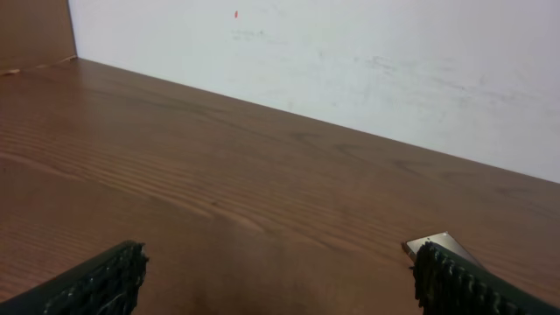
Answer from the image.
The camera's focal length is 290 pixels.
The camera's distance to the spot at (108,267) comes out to 2.9 in.
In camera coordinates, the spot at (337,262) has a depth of 12.0 in.
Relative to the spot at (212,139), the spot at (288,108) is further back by 6.0 in.
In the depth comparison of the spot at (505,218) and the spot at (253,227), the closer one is the spot at (253,227).
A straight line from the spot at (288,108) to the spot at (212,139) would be 8.4 in long.
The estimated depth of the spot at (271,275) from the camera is 10.9 in.
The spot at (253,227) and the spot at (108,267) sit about 10.0 in from each other.
